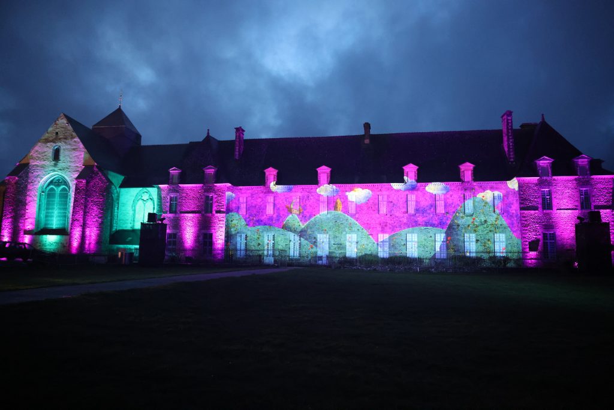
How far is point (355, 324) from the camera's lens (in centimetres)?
851

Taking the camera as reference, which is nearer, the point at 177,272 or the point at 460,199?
the point at 177,272

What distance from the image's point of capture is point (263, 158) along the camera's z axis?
39.1 m

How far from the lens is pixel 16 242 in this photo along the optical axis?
29.1 meters

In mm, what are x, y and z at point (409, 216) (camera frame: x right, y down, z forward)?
(9062, 1004, 34062)

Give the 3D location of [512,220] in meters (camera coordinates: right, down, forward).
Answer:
(17.25, 1.26, 32.47)

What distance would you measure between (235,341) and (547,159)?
33439 millimetres

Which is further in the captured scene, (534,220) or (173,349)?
(534,220)

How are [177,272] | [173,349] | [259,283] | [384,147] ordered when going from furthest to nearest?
1. [384,147]
2. [177,272]
3. [259,283]
4. [173,349]

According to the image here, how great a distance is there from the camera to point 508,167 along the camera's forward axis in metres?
33.7

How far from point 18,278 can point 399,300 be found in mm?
15240

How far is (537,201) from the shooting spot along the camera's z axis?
3188 centimetres

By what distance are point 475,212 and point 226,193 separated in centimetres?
2232

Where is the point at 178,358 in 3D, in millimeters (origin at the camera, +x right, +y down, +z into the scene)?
(-1983, 2369, 5988)

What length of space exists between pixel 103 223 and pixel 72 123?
1075cm

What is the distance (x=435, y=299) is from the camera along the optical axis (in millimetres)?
12328

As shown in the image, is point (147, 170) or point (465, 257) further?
point (147, 170)

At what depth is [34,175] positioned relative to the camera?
37000mm

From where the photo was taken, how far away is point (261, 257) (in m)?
34.2

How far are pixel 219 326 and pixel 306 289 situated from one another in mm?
6441

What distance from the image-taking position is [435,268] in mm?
29438

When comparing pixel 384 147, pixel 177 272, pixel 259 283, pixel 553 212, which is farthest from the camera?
pixel 384 147

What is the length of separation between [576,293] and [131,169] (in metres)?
39.6
